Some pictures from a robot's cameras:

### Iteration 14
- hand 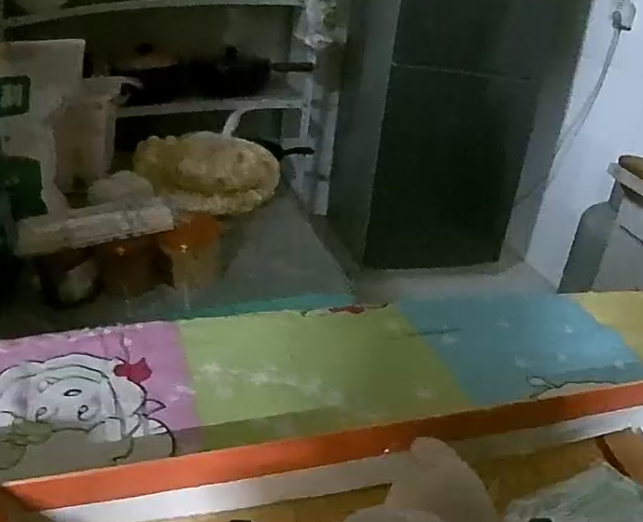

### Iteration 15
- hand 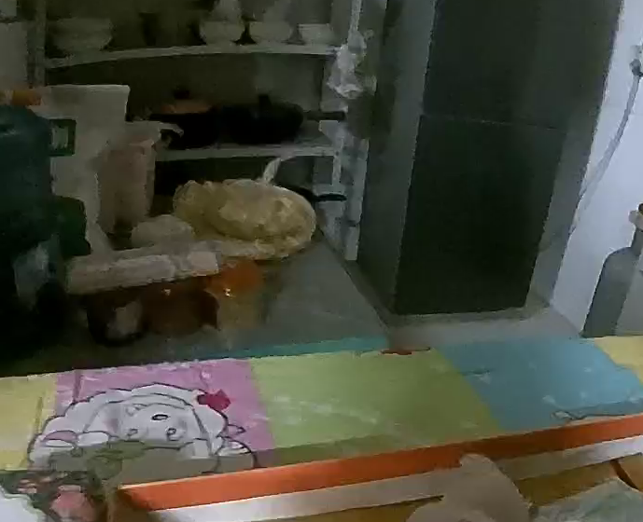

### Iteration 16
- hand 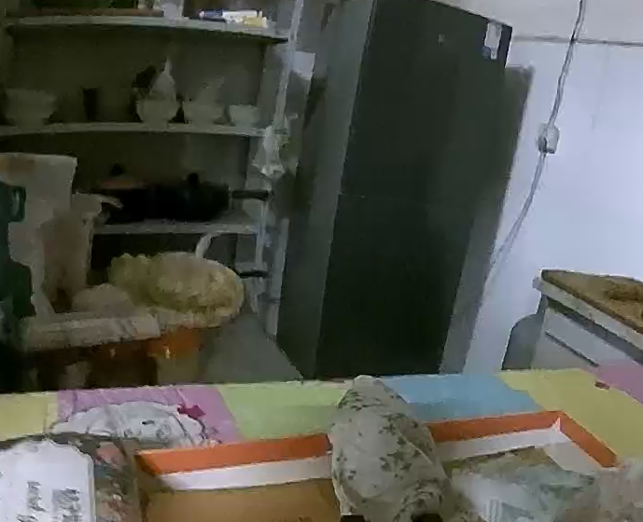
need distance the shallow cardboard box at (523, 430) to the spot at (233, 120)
173.2 cm
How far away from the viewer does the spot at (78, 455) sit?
23.3 cm
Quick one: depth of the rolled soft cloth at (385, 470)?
12.7 cm
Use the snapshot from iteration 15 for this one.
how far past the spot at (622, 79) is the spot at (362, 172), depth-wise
45.1 cm
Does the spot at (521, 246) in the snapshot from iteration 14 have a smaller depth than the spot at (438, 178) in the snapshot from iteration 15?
no
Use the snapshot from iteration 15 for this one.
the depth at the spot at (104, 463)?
26.2 cm
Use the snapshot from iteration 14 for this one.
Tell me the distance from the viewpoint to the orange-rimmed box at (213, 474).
18.4 cm
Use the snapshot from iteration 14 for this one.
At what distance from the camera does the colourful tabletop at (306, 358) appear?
28.9 cm
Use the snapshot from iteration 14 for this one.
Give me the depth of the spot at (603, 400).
22.9 cm
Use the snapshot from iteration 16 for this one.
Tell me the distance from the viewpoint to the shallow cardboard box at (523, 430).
37.2 cm
